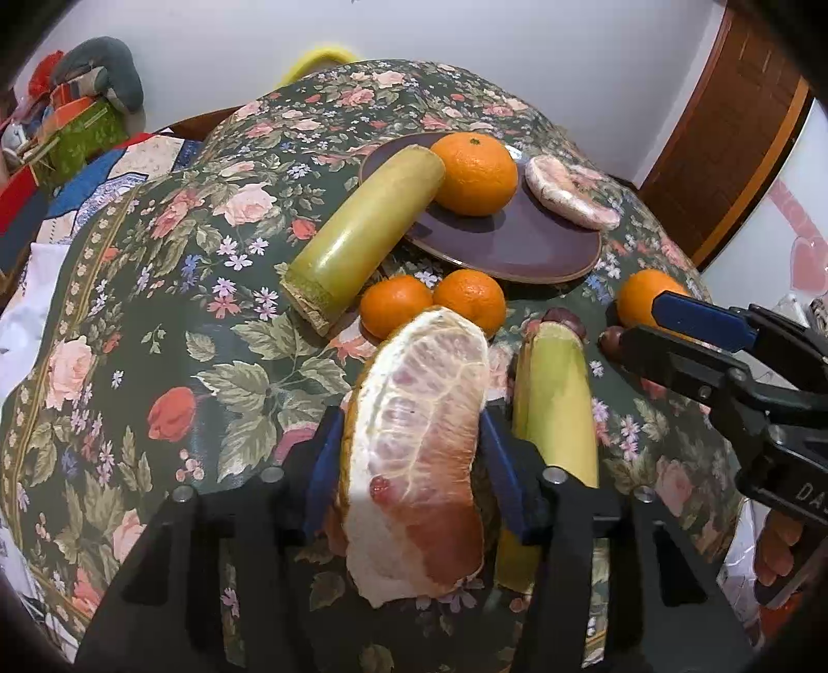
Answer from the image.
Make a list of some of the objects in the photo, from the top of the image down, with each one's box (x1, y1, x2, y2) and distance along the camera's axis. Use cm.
large orange fruit: [430, 133, 519, 216]; 17.9 cm
purple plate: [359, 133, 601, 284]; 21.3 cm
green sugarcane piece: [282, 145, 445, 335]; 12.7 cm
large orange fruit: [433, 270, 507, 338]; 14.4 cm
large orange fruit: [360, 275, 433, 340]; 13.8 cm
green sugarcane piece: [495, 322, 598, 593]; 10.9 cm

